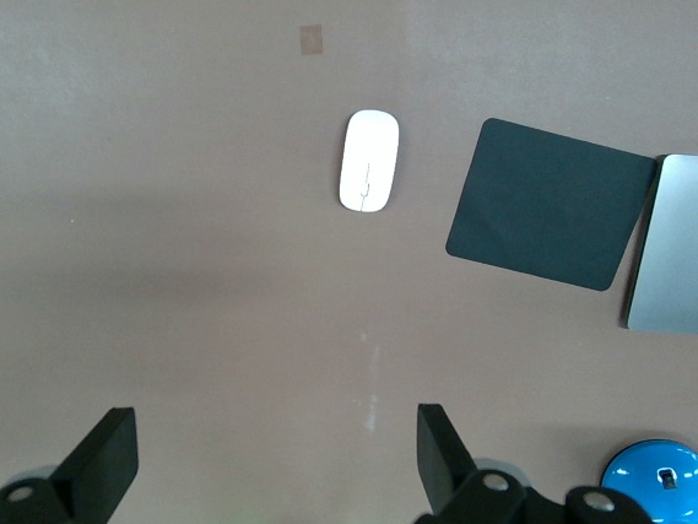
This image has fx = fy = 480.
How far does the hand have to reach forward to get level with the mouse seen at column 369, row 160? 37.1 cm from the fingertips.
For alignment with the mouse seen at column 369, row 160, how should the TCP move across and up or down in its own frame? Move the gripper 7.6 cm to the right and 11.2 cm up.
